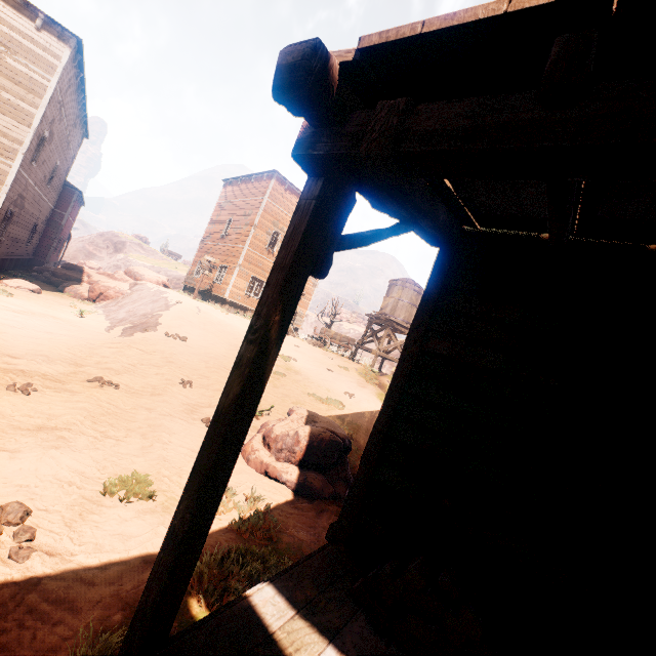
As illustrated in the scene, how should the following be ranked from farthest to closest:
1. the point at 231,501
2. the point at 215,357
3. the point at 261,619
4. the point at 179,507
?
the point at 215,357 → the point at 231,501 → the point at 261,619 → the point at 179,507

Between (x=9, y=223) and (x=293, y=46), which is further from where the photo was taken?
(x=9, y=223)

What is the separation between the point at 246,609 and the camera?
1968mm

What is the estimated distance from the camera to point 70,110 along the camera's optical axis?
1805 centimetres

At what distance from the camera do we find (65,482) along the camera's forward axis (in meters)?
3.87

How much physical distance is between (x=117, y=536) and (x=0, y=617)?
1119 mm

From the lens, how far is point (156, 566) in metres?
1.64

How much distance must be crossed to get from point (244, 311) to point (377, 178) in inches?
989

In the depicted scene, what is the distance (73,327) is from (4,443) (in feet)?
30.4

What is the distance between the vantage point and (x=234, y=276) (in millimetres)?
24203

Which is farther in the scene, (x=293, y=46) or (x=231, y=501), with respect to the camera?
(x=231, y=501)

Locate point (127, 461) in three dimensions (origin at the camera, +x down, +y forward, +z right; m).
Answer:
(1.98, 4.86, -2.97)

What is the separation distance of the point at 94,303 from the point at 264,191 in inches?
548

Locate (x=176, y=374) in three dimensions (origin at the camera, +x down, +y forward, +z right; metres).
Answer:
(1.37, 9.66, -4.45)

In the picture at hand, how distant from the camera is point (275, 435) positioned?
269 inches

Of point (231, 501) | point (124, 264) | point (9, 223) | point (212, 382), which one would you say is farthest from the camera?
point (124, 264)

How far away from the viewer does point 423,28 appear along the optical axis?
1055mm

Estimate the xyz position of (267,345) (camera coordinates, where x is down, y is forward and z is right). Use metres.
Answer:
(0.09, 1.68, -0.31)

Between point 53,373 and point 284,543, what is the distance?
6.32 meters

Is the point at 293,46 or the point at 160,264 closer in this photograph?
the point at 293,46

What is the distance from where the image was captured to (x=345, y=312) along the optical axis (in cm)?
6300

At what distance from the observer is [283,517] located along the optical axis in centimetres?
501

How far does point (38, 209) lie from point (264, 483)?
977 inches
